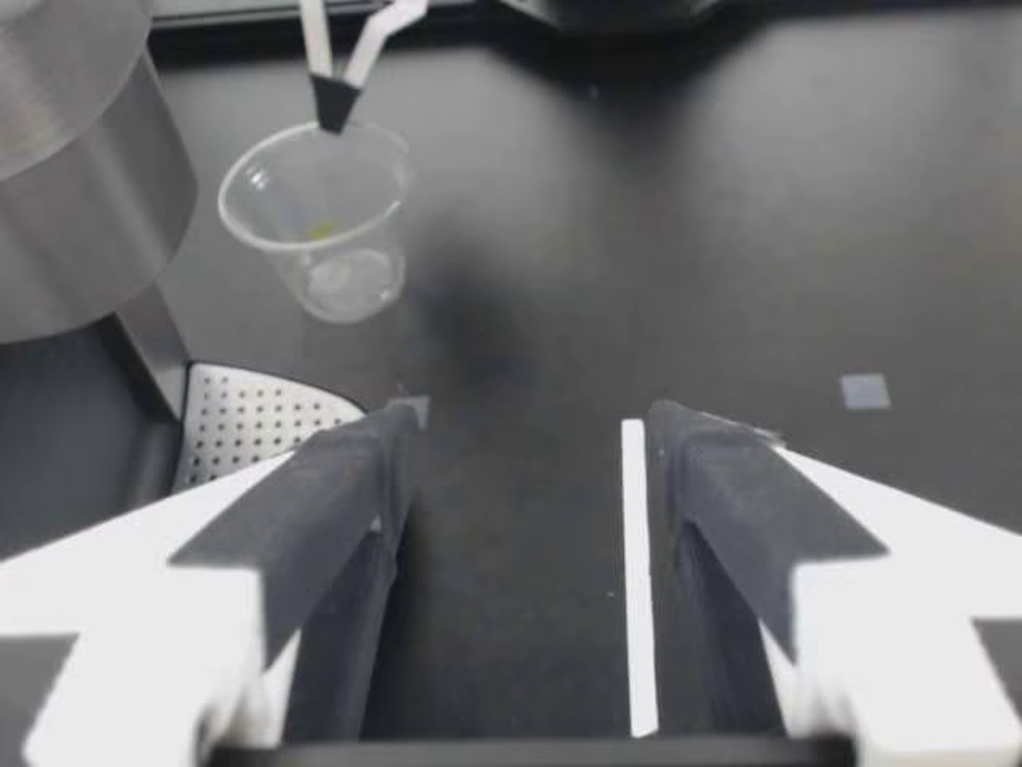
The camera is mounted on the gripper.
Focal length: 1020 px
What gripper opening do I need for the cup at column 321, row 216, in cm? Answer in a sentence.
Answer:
To fit around the cup at column 321, row 216, the fingers should spread 8.1 cm.
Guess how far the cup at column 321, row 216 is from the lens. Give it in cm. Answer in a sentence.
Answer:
Along the camera's viewing axis, the cup at column 321, row 216 is 53.9 cm out.
